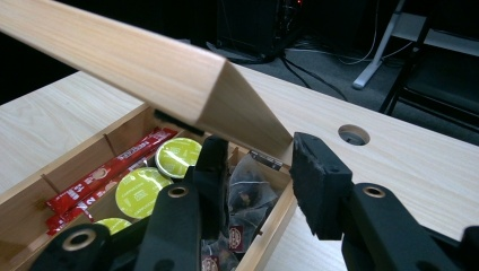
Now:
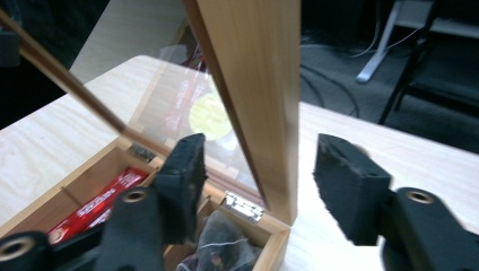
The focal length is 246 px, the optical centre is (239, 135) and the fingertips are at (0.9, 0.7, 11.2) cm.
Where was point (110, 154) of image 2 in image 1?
[143, 112]
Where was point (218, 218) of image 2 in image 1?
[246, 161]
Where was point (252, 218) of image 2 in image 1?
[275, 164]
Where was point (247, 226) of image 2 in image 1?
[270, 171]
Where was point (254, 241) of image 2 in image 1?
[274, 186]
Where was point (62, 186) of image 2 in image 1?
[104, 134]
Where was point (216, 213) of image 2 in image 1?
[244, 158]
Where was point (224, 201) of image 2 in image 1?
[249, 152]
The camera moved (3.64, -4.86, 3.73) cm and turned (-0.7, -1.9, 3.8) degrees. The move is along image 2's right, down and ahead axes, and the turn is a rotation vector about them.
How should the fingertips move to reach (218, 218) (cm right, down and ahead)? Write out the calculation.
In image 1: (246, 161)
Lens distortion: small
Without the rotation = (246, 161) rotated by (0.7, 1.9, -3.8) degrees = (256, 157)
Parallax in y = 157 − 218 = -61 px
Pixels from centre = 157 − 135 = 22 px
Depth = (focal length × move down − pixels from centre × move ahead) / parallax = (246 × (-4.86) − 22 × 3.73) / (-61) = (-1195.56 − 82.06) / (-61) = -1277.62 / (-61) = 20.9 cm
Right of the camera = (x − centre x) × depth / focal length = (218 − 239) × 20.9 / 246 = -1.8 cm
Down from the camera = (y − centre y) × depth / focal length = (218 − 135) × 20.9 / 246 = 7.1 cm
From the fingertips = (right, down, depth) − fingertips = (-1.8, 7.1, 20.9) − (0.9, 0.7, 11.2) = (-2.7, 6.4, 9.7) cm
Between the fingers? no
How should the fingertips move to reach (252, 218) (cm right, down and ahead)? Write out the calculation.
In image 1: (275, 164)
Lens distortion: small
Without the rotation = (275, 164) rotated by (0.7, 1.9, -3.8) degrees = (285, 158)
Parallax in y = 158 − 218 = -60 px
Pixels from centre = 158 − 135 = 23 px
Depth = (focal length × move down − pixels from centre × move ahead) / parallax = (246 × (-4.86) − 23 × 3.73) / (-60) = (-1195.56 − 85.79) / (-60) = -1281.35 / (-60) = 21.4 cm
Right of the camera = (x − centre x) × depth / focal length = (252 − 239) × 21.4 / 246 = 1.1 cm
Down from the camera = (y − centre y) × depth / focal length = (218 − 135) × 21.4 / 246 = 7.2 cm
From the fingertips = (right, down, depth) − fingertips = (1.1, 7.2, 21.4) − (0.9, 0.7, 11.2) = (0.2, 6.5, 10.2) cm
Between the fingers? no
